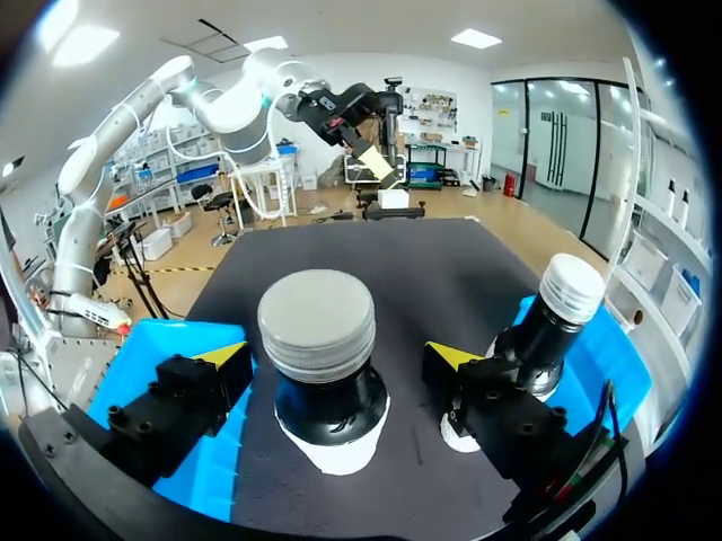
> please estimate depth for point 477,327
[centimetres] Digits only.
30.4
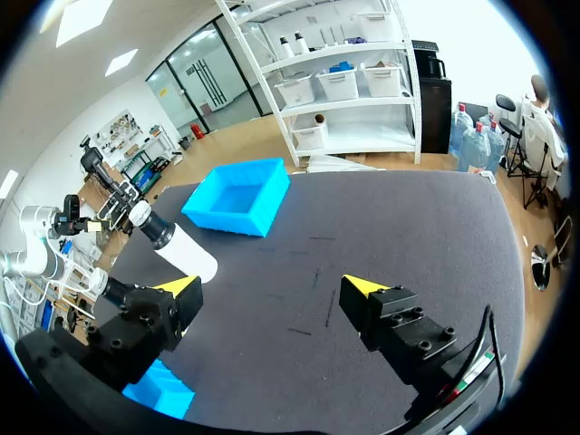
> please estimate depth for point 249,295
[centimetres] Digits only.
30.3
